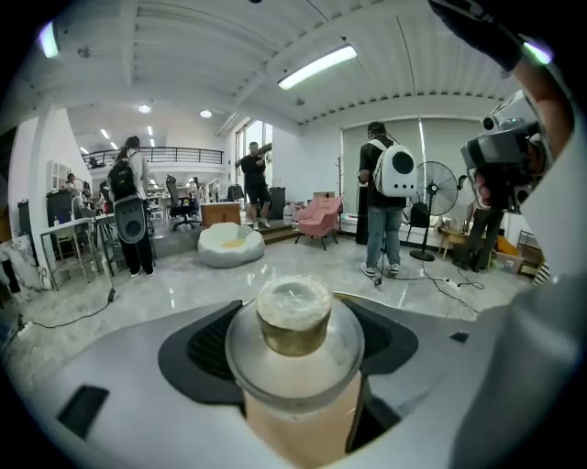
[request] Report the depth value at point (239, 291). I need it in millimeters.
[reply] Its depth is about 1176 millimeters.
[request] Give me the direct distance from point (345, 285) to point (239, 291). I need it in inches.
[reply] About 40.1 inches, straight-line.
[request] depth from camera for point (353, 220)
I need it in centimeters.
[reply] It's 305.8 centimeters away.
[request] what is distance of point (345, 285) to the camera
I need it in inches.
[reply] Roughly 50.8 inches from the viewpoint.
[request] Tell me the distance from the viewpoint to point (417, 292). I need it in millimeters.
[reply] Roughly 1029 millimeters.
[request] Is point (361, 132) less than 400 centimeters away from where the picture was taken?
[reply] yes
